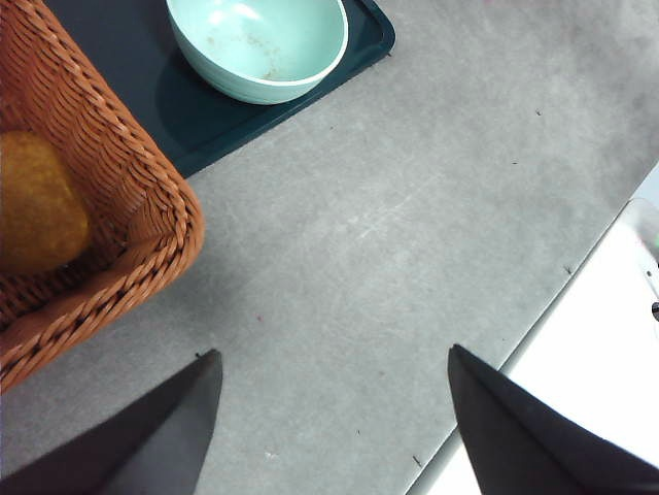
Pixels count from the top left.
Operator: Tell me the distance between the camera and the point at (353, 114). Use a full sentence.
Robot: The estimated depth of the point at (353, 114) from the camera is 0.381 meters.
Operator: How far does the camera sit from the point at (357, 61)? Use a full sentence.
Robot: In this image, the depth of the point at (357, 61) is roughly 0.392 meters.
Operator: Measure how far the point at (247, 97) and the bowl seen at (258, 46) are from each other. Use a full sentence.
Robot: The actual distance between the point at (247, 97) and the bowl seen at (258, 46) is close to 0.070 meters.
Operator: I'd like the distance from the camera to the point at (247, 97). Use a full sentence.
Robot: The range from the camera to the point at (247, 97) is 0.315 meters.
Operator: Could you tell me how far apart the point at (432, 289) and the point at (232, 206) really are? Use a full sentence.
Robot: The distance of the point at (432, 289) from the point at (232, 206) is about 0.161 meters.
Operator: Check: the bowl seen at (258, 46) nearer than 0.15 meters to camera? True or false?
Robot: False
